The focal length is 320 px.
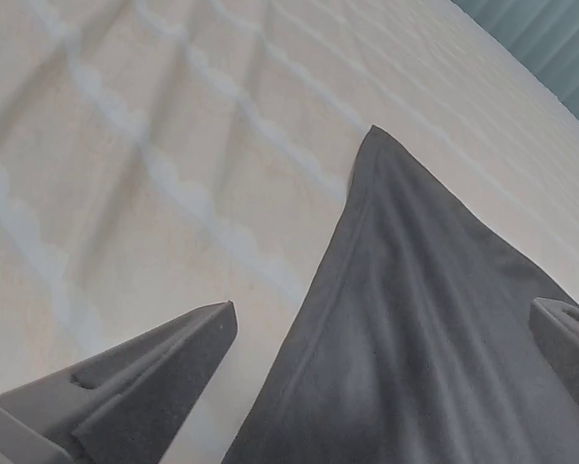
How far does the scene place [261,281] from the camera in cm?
16.3

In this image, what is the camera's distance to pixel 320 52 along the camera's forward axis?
279mm

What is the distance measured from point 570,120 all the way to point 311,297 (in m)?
1.083

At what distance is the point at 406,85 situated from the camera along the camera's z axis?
1.043 feet

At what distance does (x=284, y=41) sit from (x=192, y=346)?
0.879 feet

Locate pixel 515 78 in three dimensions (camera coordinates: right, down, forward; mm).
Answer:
(576, -380, 625)

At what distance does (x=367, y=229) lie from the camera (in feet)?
0.642

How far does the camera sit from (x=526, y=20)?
0.892 metres

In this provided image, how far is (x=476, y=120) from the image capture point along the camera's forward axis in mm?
353

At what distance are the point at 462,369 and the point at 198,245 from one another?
158 millimetres

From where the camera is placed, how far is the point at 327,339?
6.15 inches

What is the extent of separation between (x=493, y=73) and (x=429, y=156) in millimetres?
476

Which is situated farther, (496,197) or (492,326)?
(496,197)

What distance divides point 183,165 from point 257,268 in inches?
2.65

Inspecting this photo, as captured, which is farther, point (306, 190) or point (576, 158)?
point (576, 158)

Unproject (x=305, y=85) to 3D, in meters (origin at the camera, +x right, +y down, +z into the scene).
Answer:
(0.009, -0.118, 0.246)

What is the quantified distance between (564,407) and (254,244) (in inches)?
9.69

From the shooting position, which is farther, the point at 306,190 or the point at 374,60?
the point at 374,60

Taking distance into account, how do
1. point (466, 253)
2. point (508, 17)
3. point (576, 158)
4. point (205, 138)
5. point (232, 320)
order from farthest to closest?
point (508, 17)
point (576, 158)
point (466, 253)
point (205, 138)
point (232, 320)

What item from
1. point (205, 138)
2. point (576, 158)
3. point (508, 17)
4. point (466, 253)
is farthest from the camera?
point (508, 17)

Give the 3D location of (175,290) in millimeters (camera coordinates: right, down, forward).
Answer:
(-51, 27, 147)

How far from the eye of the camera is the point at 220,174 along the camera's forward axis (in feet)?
0.594

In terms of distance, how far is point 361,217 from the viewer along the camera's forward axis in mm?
200
